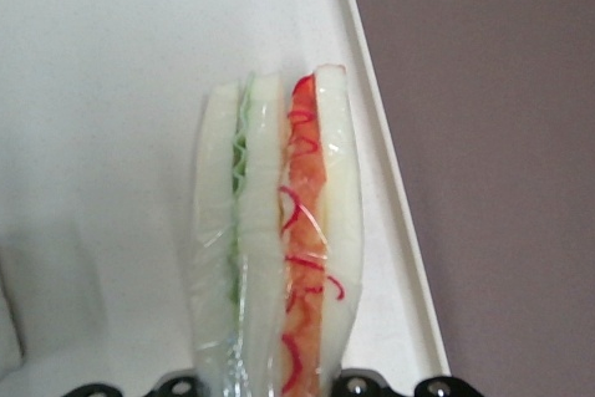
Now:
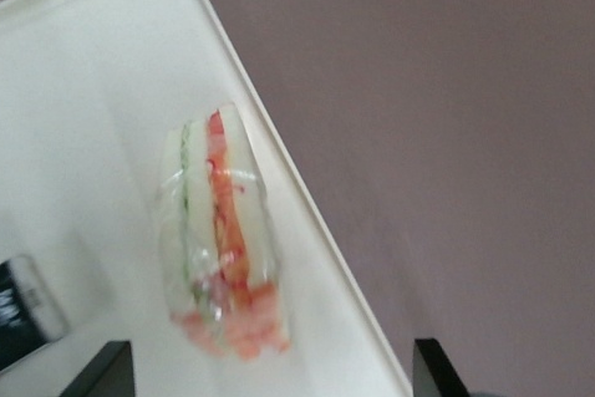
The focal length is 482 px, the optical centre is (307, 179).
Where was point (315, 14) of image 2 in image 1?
[468, 4]
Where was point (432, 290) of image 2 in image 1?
out of view
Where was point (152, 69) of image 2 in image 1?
[236, 15]
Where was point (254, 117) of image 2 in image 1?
[360, 119]
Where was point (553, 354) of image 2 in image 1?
out of view
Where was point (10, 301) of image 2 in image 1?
out of view
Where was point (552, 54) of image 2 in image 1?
out of view
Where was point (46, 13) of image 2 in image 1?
out of view
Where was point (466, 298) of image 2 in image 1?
out of view
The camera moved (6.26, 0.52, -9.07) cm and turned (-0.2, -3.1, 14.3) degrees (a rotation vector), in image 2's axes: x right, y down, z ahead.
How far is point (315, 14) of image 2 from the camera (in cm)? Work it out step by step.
In image 1: (468, 4)
Lens distortion: small
Corrected for the turn = (468, 4) rotated by (0.2, 3.1, -14.3) degrees = (448, -39)
Parallax in x = 448 - 315 = 133 px
Pixels from centre = 448 - 307 = 141 px
Depth = (focal length * move right - pixels from centre * move ahead) / parallax = (482 * 6.26 - 141 * (-9.07)) / 133 = (3017.32 - (-1278.87)) / 133 = 4296.19 / 133 = 32.3 cm
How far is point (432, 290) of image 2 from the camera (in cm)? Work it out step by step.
In image 1: out of view, so can't triangulate
Depth by eye: about 30.1 cm
